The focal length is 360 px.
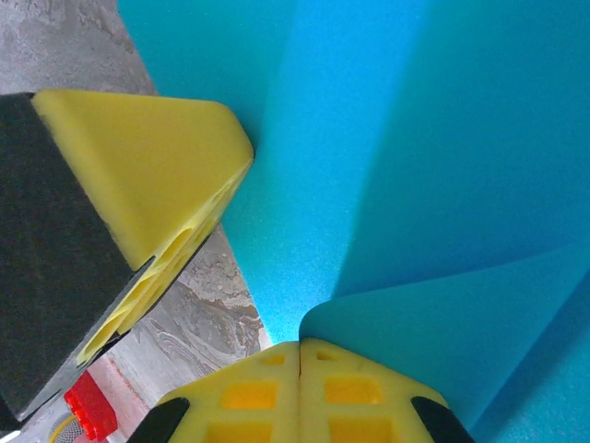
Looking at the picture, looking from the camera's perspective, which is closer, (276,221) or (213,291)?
(276,221)

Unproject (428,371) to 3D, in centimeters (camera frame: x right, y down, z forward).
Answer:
(2.7, 3.0, 7.3)

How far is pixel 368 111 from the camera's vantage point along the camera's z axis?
0.225 feet

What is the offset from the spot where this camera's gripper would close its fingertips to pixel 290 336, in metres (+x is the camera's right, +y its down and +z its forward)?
(-0.003, -0.001, 0.015)

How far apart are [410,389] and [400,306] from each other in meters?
0.01

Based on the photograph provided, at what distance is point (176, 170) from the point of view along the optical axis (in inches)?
2.74

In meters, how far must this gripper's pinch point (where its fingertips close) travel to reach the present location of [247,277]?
0.03

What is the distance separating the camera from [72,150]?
60 mm

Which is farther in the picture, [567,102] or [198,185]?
[198,185]

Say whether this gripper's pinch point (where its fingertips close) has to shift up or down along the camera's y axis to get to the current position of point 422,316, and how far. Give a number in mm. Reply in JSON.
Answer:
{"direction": "up", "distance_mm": 17}

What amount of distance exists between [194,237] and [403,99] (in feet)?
0.19

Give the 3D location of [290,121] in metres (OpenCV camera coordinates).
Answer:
(-0.001, -0.023, 0.082)

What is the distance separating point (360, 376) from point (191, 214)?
0.151 ft

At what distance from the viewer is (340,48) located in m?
0.07

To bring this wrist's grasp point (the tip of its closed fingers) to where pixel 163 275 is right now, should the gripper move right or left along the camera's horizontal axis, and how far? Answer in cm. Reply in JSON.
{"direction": "left", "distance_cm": 3.4}

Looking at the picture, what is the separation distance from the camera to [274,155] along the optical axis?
88mm

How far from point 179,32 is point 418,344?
0.319 ft

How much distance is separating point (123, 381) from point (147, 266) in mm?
258

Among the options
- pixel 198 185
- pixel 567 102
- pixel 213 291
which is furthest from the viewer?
pixel 213 291

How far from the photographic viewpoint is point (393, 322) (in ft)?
0.25

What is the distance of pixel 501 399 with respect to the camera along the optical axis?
65 mm

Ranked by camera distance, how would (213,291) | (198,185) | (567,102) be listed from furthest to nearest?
(213,291) → (198,185) → (567,102)

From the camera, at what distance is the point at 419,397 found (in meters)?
0.06

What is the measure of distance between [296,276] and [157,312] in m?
0.11

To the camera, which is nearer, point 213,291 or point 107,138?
point 107,138

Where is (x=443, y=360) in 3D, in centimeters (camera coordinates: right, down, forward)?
(2.9, 2.7, 7.0)

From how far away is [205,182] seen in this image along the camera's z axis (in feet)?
0.24
